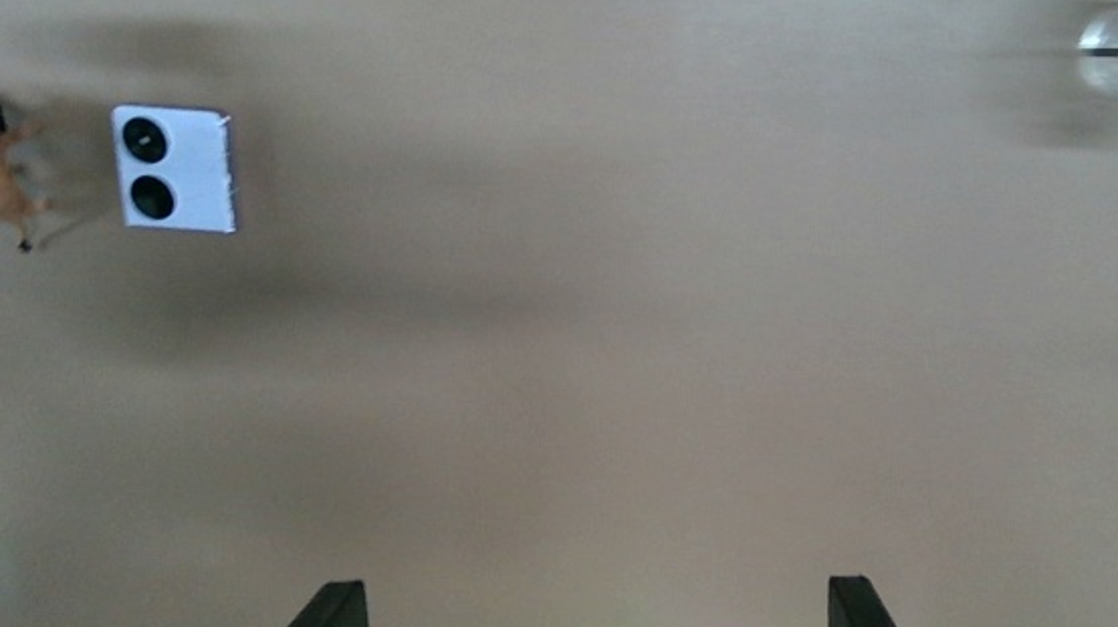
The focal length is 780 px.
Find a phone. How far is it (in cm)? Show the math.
Position in the image: (174, 170)
Opposite edges: (173, 107), (173, 228)
Size in the image = 228 - 107 = 121 px
Physical size ≈ 8.4 cm
Distance from the camera = focal length · physical size / size in the image = 780 · 8.4 / 121 = 54.1 cm
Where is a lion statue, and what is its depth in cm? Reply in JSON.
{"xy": [7, 188], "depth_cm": 54.5}
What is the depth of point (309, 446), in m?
0.623
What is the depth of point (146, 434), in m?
0.619
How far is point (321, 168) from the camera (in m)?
0.553
